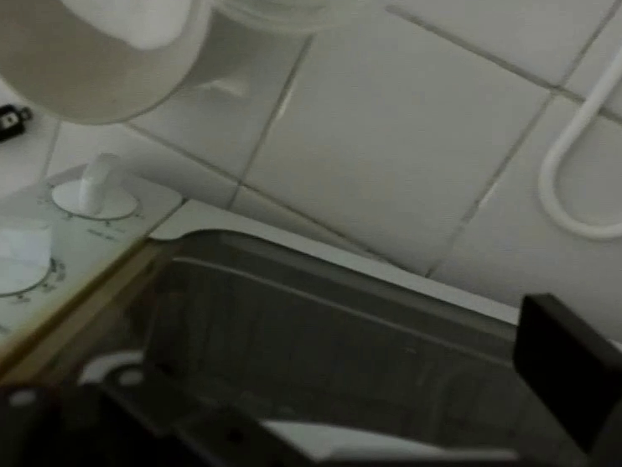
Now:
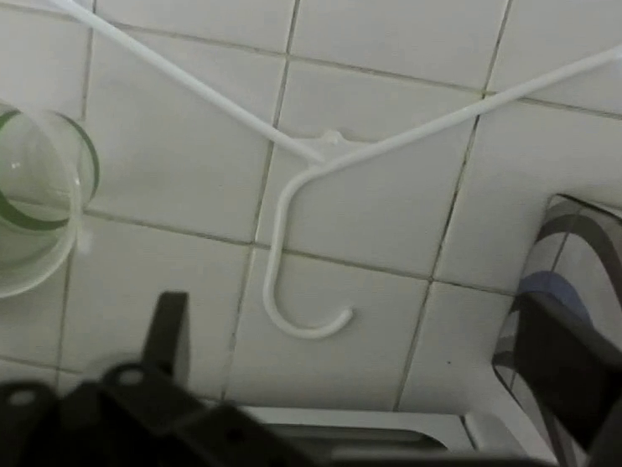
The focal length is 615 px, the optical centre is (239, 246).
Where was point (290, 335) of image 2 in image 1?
[553, 225]
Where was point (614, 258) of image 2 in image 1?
out of view
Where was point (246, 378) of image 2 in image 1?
[469, 262]
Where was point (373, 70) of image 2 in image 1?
out of view
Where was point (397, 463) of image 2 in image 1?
on the gripper
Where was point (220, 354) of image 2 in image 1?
[450, 222]
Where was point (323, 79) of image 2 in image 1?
out of view
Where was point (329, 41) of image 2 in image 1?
out of view
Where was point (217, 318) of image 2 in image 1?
[466, 175]
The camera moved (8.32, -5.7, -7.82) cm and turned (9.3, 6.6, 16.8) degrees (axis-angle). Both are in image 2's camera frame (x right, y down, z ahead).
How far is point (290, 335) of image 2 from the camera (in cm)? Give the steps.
In image 1: (553, 225)
Lens distortion: small
Corrected for the turn = (553, 225) rotated by (-9.3, -6.6, -16.8) degrees = (464, 247)
Parallax in x = 464 − 290 = 174 px
Pixels from centre = 464 − 239 = 225 px
Depth = (focal length × move right − pixels from centre × move ahead) ÷ parallax = (615 × 8.32 − 225 × (-7.82)) ÷ 174 = (5116.8 − (-1759.5)) ÷ 174 = 6876.3 ÷ 174 = 39.5 cm
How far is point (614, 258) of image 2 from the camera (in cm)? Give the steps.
In image 1: out of view, so can't triangulate
Estimated depth ≈ 27.7 cm
